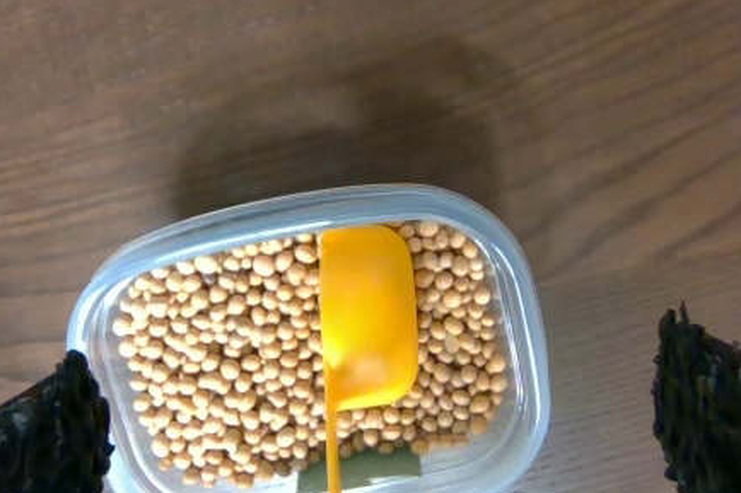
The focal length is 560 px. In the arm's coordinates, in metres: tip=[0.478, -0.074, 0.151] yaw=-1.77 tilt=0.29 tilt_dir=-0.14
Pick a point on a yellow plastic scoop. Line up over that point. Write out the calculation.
Yellow plastic scoop: at (366, 272)
Spot straight below the gripper: (364, 258)
Gap right in the image: about 0.001 m
Gap up in the image: about -0.005 m
Image right, in the arm's axes = (cos(yaw), sin(yaw)) = (cos(-1.77), sin(-1.77)) = (-0.198, -0.980)
Image up, in the arm's axes = (-sin(yaw), cos(yaw)) = (0.980, -0.198)
Move = gap right * image right + gap up * image up = 0.001 * (-0.198, -0.980) + (-0.005) * (0.980, -0.198) = (-0.005, 0.000) m
Target = tip + move = (0.478, -0.074) + (-0.005, 0.000) = (0.473, -0.074) m
Distance to move = sqrt((-0.005)^2 + 0.000^2) = 0.005 m
Lined up before moving (within 0.02 m)? 0.005 < 0.02, so yes
